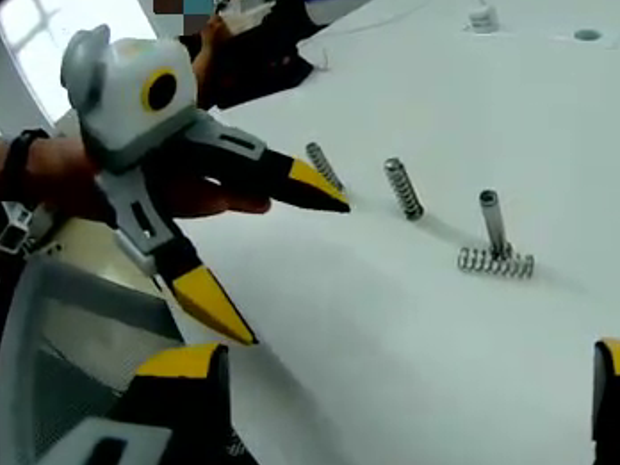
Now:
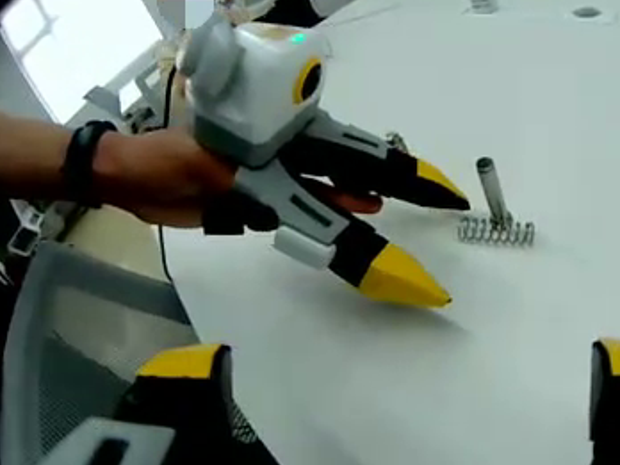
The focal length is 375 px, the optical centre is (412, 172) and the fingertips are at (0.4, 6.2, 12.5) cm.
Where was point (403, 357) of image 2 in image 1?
[399, 374]
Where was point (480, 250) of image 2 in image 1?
[479, 279]
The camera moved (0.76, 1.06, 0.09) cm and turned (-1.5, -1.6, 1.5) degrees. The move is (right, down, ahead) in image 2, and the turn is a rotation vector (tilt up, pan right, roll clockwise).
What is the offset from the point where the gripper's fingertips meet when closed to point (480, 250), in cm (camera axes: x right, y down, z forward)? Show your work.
Match in image 1: (479, 279)
Lens distortion: too large to triangulate
Estimated depth ≈ 25.0 cm
Right of the camera = (x − centre x) × depth / focal length = (480 − 412) × 25.0 / 375 = 4.5 cm
Down from the camera = (y − centre y) × depth / focal length = (250 − 172) × 25.0 / 375 = 5.2 cm
Offset = (right, down, depth) − fingertips = (4.5, 5.2, 25.0) − (0.4, 6.2, 12.5) = (4.1, -1.0, 12.5) cm
If I closed now, would that point be between the fingertips? no
